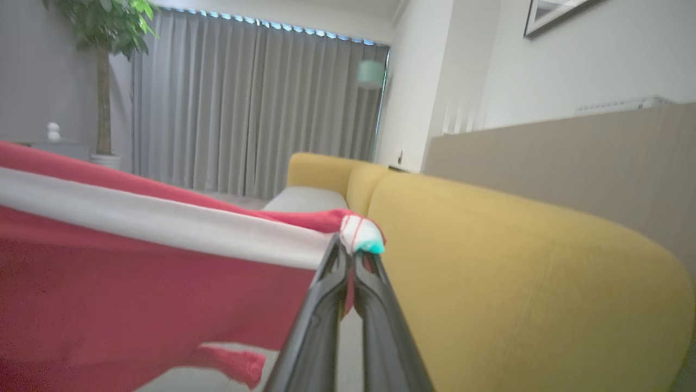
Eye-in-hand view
What depth does the camera see pixel [583, 346] at? No need to be exact. Answer: It's about 0.3 m away.
How far does the camera sit from pixel [277, 98]? No need to be exact. Answer: The camera is 3.2 m from pixel [277, 98].
Can you tell how far pixel [470, 137] is from the camera? No need to be exact. Answer: Roughly 1.1 m.
